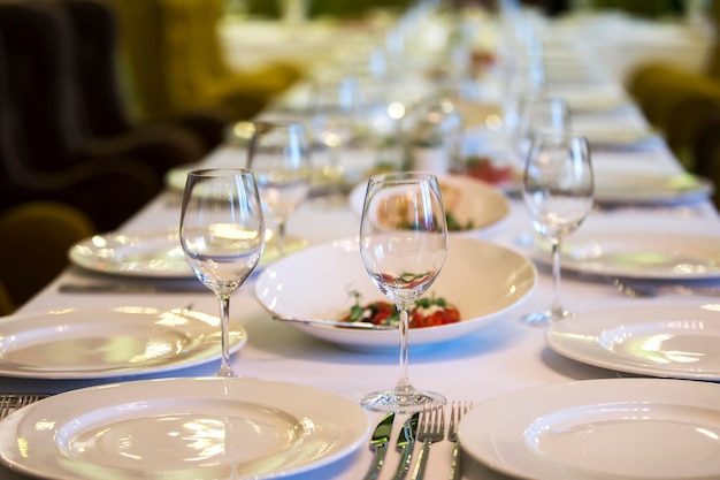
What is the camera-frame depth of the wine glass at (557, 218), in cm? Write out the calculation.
Opposite edges: (558, 135), (558, 319)
Real size across the view ~ 20.0 cm
Size in pixels = 319 - 135 = 184 px
Focal length ~ 1620 px
Distance = focal length * real size / size in pixels = 1620 * 20.0 / 184 = 176.1 cm
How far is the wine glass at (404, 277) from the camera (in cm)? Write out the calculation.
Opposite edges: (404, 172), (404, 413)
Real size across the view ~ 21.2 cm
Size in pixels = 413 - 172 = 241 px
Distance = focal length * real size / size in pixels = 1620 * 21.2 / 241 = 142.5 cm
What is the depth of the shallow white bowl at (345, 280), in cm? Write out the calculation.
Opposite edges: (254, 291), (533, 291)
Real size across the view ~ 30.6 cm
Size in pixels = 533 - 254 = 279 px
Distance = focal length * real size / size in pixels = 1620 * 30.6 / 279 = 177.7 cm
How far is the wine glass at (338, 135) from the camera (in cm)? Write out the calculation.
Opposite edges: (333, 82), (337, 190)
Real size across the view ~ 22.4 cm
Size in pixels = sqrt((337 - 333)**2 + (190 - 82)**2) = 108 px
Distance = focal length * real size / size in pixels = 1620 * 22.4 / 108 = 336.0 cm
